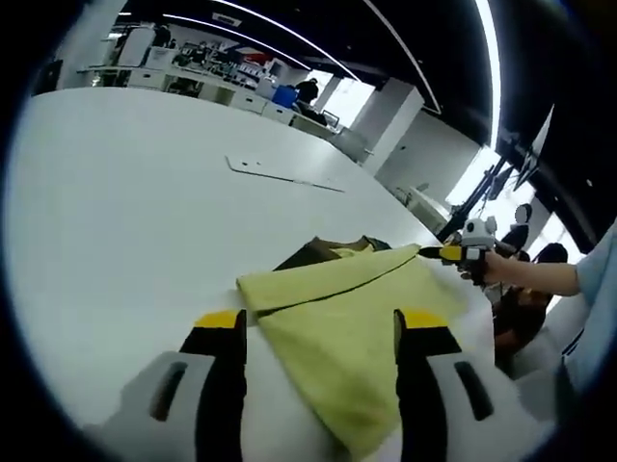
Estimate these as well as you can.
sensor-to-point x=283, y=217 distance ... 0.27 m
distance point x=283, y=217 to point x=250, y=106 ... 2.12 m
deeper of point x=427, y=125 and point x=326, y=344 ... point x=427, y=125
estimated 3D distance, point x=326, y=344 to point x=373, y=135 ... 4.48 m
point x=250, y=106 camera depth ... 1.82 m
